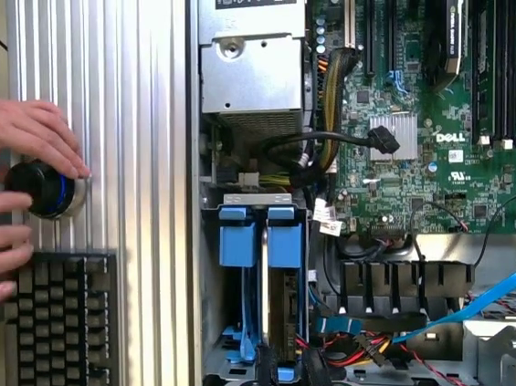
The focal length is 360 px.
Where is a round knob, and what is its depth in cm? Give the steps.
Position in the image: (56, 193)
Edge pixels: (32, 214), (52, 169)
Size in pixels = √((52 − 32)² + (214 − 169)²) = 49 px
Real size ≈ 5.4 cm
Depth = focal length × real size / size in pixels = 360 × 5.4 / 49 = 39.7 cm
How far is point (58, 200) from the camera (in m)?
0.392
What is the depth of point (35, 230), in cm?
42.7
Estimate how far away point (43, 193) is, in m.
0.370
